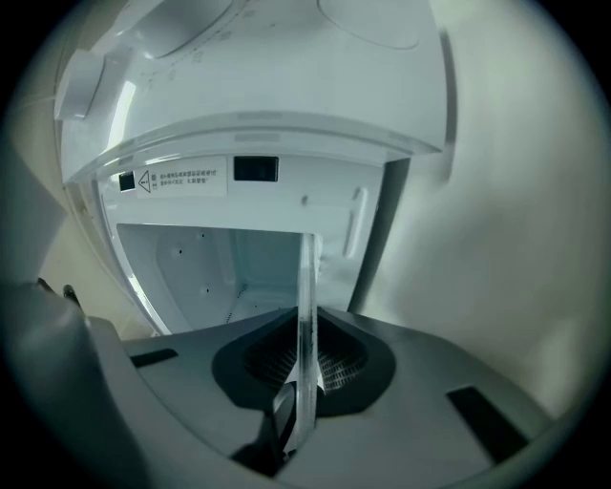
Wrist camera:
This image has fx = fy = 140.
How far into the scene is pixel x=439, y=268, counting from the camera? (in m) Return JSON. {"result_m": 0.05}
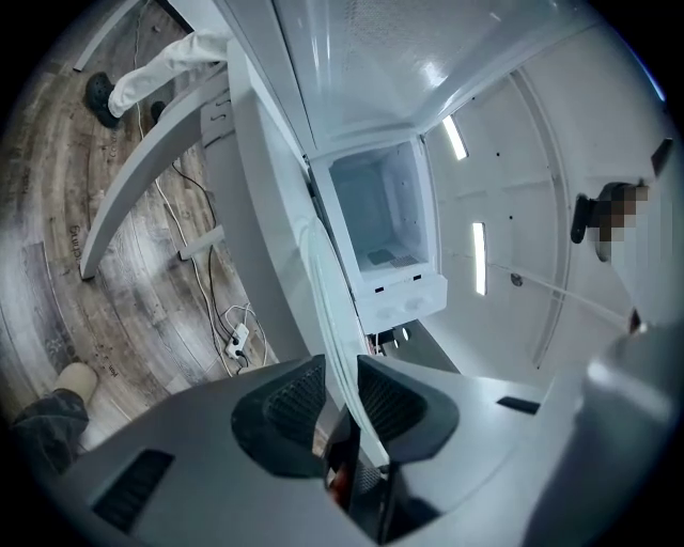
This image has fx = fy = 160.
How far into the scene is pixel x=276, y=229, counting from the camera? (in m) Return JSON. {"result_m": 0.10}
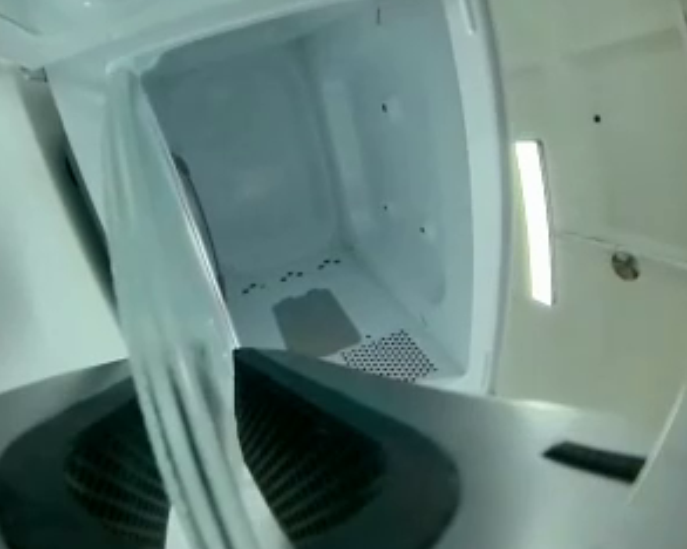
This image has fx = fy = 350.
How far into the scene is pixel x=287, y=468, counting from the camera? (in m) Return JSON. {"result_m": 0.10}
